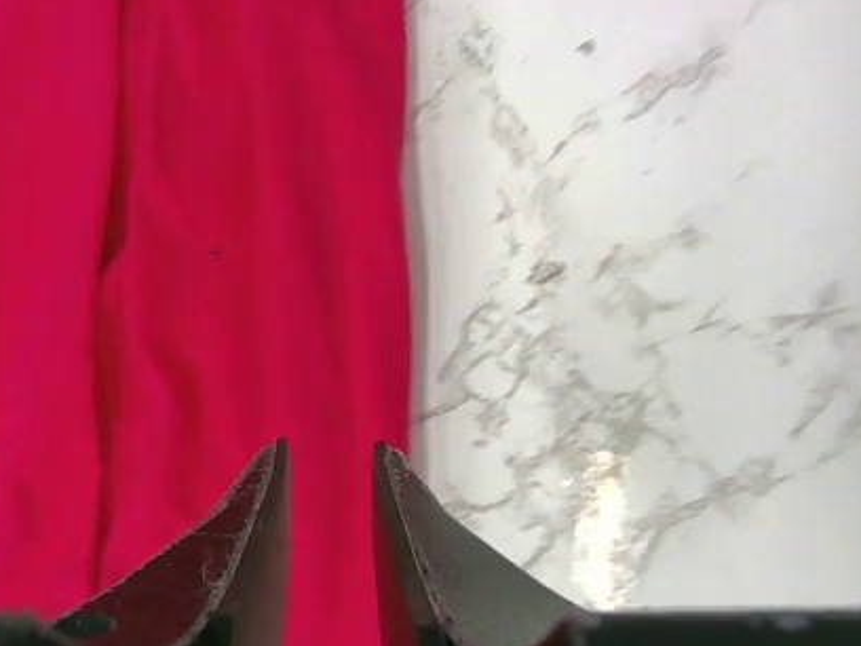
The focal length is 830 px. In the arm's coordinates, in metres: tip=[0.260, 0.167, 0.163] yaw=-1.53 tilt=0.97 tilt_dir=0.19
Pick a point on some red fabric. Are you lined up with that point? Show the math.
Red fabric: at (144, 39)
Where the gripper would land if lowered vertically: (424, 446)
Offset right in the picture ≈ -0.105 m
Offset up in the picture ≈ 0.158 m
Picture right, in the arm's axes = (cos(yaw), sin(yaw)) = (cos(-1.53), sin(-1.53)) = (0.041, -0.999)
Picture up, in the arm's axes = (-sin(yaw), cos(yaw)) = (0.999, 0.041)
Move = offset right × picture right + offset up × picture up = -0.105 × (0.041, -0.999) + 0.158 × (0.999, 0.041) = (0.154, 0.111) m
Goal = tip + move = (0.260, 0.167) + (0.154, 0.111) = (0.414, 0.278) m
Distance to move = √(0.154² + 0.111²) = 0.190 m
Lined up (within 0.02 m)? 0.190 ≥ 0.02, so no
